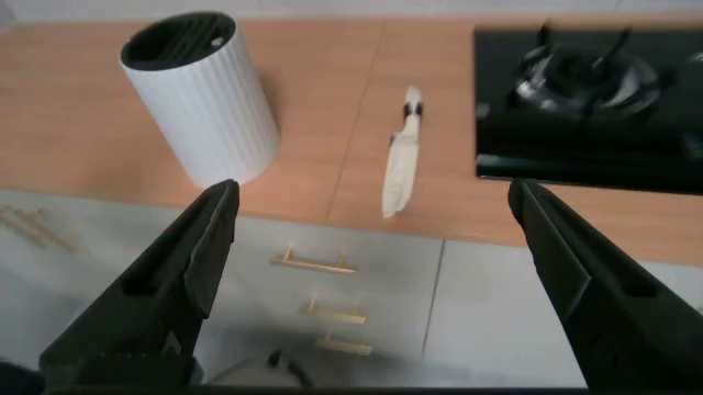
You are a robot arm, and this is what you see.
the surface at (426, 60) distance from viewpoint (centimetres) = 67.4
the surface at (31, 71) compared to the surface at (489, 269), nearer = surface at (489, 269)
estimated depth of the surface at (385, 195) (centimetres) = 47.2
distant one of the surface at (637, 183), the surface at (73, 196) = surface at (73, 196)
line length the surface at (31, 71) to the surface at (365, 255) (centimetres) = 91.6
